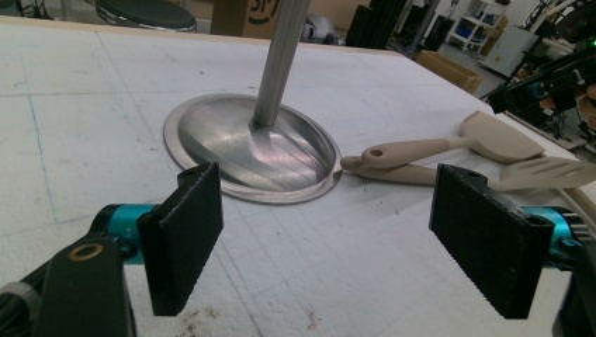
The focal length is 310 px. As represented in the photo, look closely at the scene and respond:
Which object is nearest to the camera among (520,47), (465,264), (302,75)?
(465,264)

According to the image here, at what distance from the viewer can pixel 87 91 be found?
0.792 feet

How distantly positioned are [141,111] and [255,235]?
0.144 meters

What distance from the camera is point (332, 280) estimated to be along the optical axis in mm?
175

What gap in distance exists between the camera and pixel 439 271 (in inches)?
8.10

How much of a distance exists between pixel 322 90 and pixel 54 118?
0.899 feet

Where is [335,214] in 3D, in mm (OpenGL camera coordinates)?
(26, -33, -219)

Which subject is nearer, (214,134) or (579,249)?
(579,249)

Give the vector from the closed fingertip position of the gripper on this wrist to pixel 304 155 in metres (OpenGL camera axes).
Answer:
(-0.004, 0.019, -0.146)

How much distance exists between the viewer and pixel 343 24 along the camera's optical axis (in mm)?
2939

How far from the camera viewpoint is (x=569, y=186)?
12.35 inches

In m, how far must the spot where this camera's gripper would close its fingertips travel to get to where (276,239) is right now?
0.083

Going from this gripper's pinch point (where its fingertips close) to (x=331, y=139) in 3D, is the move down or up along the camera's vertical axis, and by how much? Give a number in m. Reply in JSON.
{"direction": "up", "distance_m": 0.035}

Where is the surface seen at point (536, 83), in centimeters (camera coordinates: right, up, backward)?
(23.9, 8.5, -30.4)

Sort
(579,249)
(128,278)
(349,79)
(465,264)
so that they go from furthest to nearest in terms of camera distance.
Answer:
(349,79), (128,278), (465,264), (579,249)

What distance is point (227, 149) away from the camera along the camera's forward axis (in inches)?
9.20

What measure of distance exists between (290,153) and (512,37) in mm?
4091

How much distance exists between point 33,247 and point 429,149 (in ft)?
0.928

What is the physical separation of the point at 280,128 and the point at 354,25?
2670 millimetres

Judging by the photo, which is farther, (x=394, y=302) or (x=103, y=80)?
(x=103, y=80)

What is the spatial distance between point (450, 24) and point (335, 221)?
402.7 centimetres

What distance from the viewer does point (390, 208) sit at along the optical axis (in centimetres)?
24.3

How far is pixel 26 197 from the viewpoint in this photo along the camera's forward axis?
0.515 ft

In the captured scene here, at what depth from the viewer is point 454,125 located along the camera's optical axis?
0.438 meters

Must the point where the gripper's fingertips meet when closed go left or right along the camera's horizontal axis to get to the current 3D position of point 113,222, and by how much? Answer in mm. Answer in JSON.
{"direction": "left", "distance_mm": 54}

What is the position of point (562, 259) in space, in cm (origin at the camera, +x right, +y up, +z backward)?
(6.0, -2.1, -6.8)

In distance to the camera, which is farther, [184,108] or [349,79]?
[349,79]
